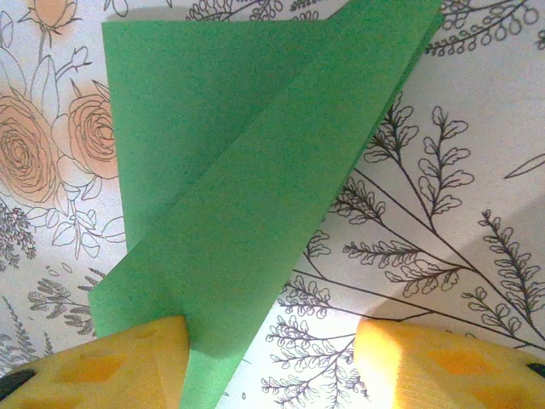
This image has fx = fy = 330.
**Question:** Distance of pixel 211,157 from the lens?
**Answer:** 88 mm.

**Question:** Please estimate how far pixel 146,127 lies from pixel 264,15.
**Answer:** 44 mm.

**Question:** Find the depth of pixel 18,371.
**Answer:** 64 mm.

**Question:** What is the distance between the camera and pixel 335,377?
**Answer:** 98 mm.

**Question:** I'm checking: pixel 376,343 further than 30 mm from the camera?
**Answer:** Yes.

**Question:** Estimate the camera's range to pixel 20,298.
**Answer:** 152 mm.

